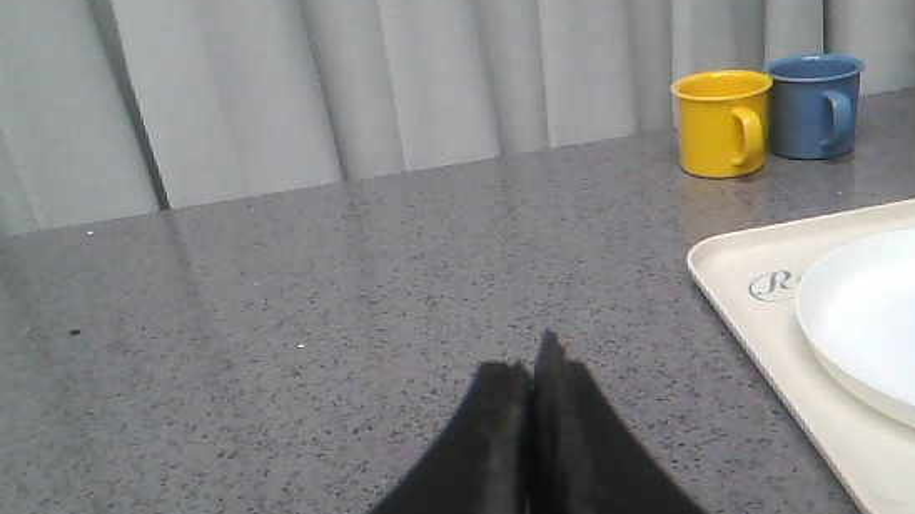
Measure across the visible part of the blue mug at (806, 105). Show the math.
Physical size ≈ 6.3 cm
Endpoints: (770, 105), (855, 105)
Apparent size = 855 − 770 = 85 px
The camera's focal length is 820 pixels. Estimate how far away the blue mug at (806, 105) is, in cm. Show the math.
Distance from the camera = focal length × physical size / apparent size = 820 × 6.3 / 85 = 60.8 cm
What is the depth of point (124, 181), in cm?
71.8
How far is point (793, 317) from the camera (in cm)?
44.9
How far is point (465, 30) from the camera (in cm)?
71.0
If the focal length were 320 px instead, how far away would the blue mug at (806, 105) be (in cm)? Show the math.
Distance from the camera = focal length × physical size / apparent size = 320 × 6.3 / 85 = 23.7 cm
